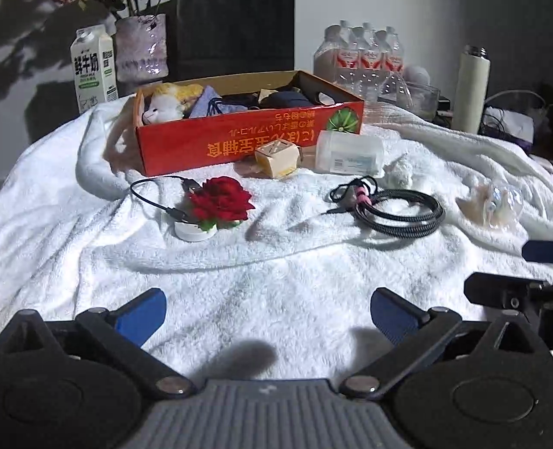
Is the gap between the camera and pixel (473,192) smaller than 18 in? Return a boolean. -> true
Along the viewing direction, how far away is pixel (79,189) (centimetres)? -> 36.1 cm
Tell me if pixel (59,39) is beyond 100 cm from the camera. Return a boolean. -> false
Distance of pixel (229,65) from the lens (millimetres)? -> 606 mm
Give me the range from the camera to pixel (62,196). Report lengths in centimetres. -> 34.2 cm
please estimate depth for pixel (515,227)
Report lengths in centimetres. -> 29.2 cm
